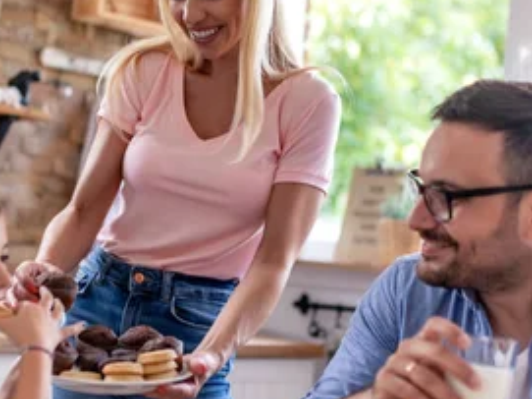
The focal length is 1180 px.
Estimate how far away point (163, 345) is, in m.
1.906
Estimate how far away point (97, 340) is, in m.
1.986
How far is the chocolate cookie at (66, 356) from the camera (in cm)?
183.7
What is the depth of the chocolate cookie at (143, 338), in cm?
198.2
